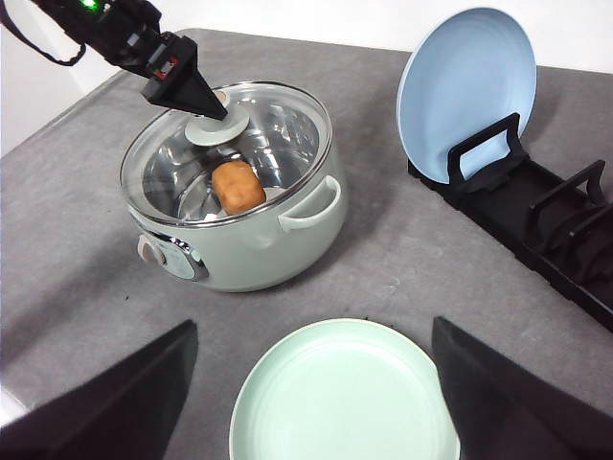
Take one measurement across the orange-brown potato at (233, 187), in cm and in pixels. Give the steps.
Physical span: about 4.9 cm
Opposite edges: (217, 195), (255, 177)
Span in pixels = sqrt((255 - 217)^2 + (195 - 177)^2) = 42 px
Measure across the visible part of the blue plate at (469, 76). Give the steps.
Physical span: about 19.2 cm
Opposite edges: (399, 132), (530, 46)
Span in pixels = sqrt((530 - 399)^2 + (132 - 46)^2) = 157 px
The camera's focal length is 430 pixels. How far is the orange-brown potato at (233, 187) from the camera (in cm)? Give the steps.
Depth = focal length * physical span / span in pixels = 430 * 4.9 / 42 = 50.2 cm
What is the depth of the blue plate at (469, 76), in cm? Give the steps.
Depth = focal length * physical span / span in pixels = 430 * 19.2 / 157 = 52.6 cm
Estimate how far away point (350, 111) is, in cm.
71.0
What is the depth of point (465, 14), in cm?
47.0
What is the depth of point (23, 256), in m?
0.625
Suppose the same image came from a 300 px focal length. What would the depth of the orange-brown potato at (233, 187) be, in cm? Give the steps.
Depth = focal length * physical span / span in pixels = 300 * 4.9 / 42 = 35.0 cm
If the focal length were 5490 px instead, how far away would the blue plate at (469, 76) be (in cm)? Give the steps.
Depth = focal length * physical span / span in pixels = 5490 * 19.2 / 157 = 671.4 cm
